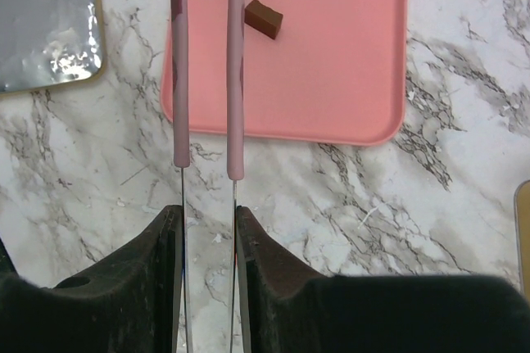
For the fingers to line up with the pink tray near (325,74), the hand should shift 4.0 inches right.
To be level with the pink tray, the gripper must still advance 7.9 inches.
